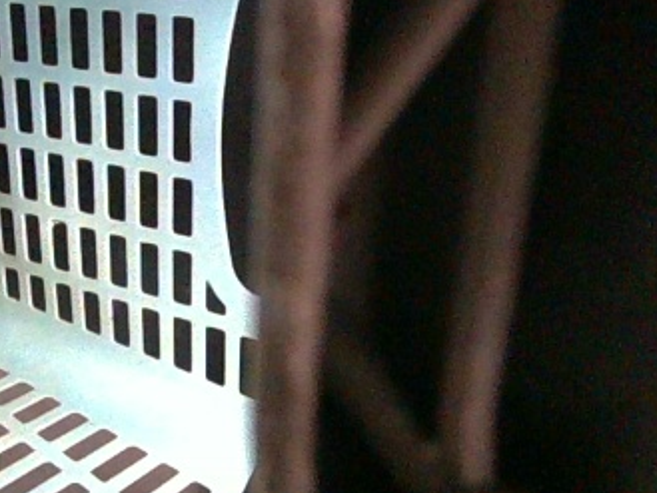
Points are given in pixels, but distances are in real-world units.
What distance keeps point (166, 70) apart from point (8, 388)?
0.141 meters

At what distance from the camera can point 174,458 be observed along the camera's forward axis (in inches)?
10.76

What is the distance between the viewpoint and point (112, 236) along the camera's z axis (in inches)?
11.14

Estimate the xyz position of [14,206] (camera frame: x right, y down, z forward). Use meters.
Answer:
(-0.122, -0.016, 0.300)

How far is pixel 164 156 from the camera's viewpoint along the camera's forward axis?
0.865 feet

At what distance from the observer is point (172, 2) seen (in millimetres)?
247

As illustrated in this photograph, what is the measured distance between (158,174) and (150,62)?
0.121ft

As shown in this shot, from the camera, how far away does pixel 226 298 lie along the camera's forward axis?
0.270 m

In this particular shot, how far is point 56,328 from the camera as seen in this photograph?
1.018ft

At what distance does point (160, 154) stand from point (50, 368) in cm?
10.3

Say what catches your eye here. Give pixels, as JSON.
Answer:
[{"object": "dark brown handle", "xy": [516, 290]}]

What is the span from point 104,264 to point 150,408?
56 millimetres

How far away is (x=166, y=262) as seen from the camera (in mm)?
278

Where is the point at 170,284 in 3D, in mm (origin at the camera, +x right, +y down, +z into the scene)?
(-56, 14, 280)

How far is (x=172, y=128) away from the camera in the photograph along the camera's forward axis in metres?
0.260
